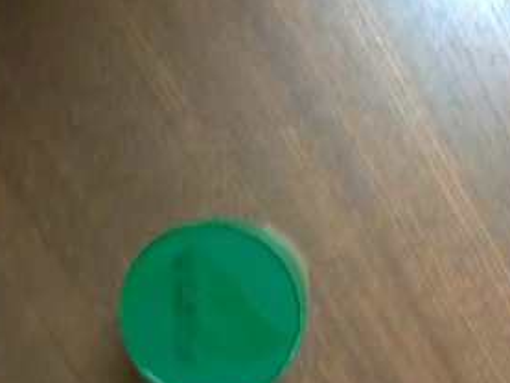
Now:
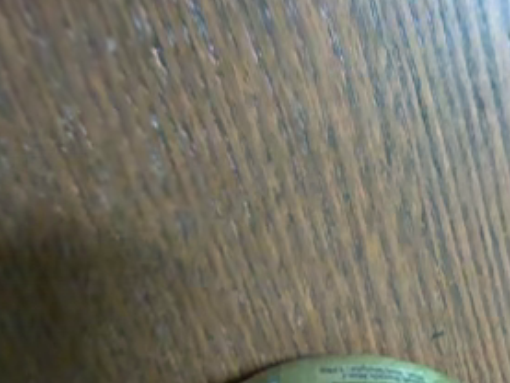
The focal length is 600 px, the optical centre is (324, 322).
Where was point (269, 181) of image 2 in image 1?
[185, 171]
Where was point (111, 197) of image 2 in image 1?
[138, 189]
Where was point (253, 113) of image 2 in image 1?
[175, 152]
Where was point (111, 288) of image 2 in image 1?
[143, 219]
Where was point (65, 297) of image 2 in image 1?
[129, 225]
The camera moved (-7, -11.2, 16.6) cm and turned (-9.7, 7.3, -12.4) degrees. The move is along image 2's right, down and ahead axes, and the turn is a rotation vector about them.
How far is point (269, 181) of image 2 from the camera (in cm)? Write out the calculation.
In image 1: (185, 171)
Lens distortion: small
Corrected for the turn = (185, 171) rotated by (9.7, -7.3, 12.4) degrees = (142, 11)
Disparity in y = 11 - 181 = -170 px
Pixels from centre = 11 - 322 = -311 px
Depth = (focal length * move down - pixels from centre * move ahead) / disparity = (600 * (-11.2) - (-311) * 16.6) / (-170) = (-6720 - (-5162.6)) / (-170) = -1557.4 / (-170) = 9.2 cm
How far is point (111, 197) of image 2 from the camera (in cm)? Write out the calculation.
In image 1: (138, 189)
Lens distortion: small
Corrected for the turn = (138, 189) rotated by (9.7, -7.3, 12.4) degrees = (85, 17)
Disparity in y = 17 - 197 = -180 px
Pixels from centre = 17 - 322 = -305 px
Depth = (focal length * move down - pixels from centre * move ahead) / disparity = (600 * (-11.2) - (-305) * 16.6) / (-180) = (-6720 - (-5063)) / (-180) = -1657 / (-180) = 9.2 cm
